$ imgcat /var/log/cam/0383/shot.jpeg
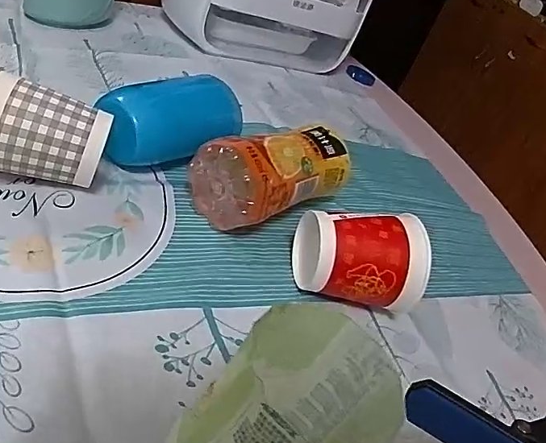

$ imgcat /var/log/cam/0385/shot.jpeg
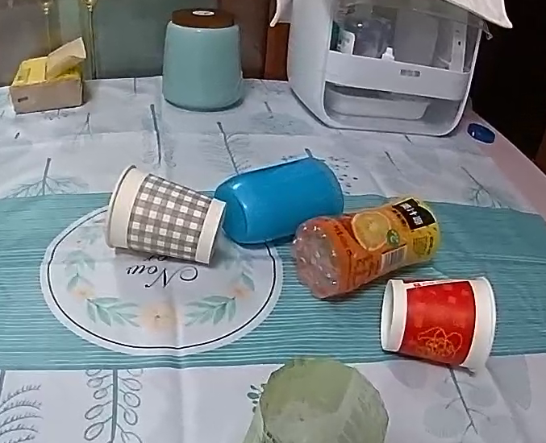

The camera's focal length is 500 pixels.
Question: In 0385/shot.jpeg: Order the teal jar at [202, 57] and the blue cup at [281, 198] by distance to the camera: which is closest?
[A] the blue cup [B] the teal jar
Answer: [A] the blue cup

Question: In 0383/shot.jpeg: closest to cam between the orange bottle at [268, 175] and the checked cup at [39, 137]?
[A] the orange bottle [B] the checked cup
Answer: [B] the checked cup

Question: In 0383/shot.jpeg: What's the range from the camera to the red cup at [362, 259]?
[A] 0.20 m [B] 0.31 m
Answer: [B] 0.31 m

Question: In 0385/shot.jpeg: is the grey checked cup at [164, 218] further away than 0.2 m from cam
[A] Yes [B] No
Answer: [A] Yes

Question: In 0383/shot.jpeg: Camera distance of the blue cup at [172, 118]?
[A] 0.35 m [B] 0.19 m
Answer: [A] 0.35 m

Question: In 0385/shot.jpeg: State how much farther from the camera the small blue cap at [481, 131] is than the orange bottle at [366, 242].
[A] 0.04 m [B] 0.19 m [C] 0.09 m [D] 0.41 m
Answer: [D] 0.41 m

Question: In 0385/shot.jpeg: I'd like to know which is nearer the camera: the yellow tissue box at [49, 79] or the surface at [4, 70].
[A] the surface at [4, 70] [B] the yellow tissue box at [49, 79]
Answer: [B] the yellow tissue box at [49, 79]

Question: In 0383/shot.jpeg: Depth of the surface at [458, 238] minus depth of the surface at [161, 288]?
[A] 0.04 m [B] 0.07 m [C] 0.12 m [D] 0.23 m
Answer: [D] 0.23 m

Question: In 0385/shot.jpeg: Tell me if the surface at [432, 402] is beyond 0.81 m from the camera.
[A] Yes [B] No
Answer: [B] No

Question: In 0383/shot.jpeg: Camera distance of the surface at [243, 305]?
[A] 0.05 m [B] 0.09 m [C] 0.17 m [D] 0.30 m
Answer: [D] 0.30 m

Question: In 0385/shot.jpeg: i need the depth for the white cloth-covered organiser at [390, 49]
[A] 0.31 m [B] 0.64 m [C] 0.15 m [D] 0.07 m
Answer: [B] 0.64 m

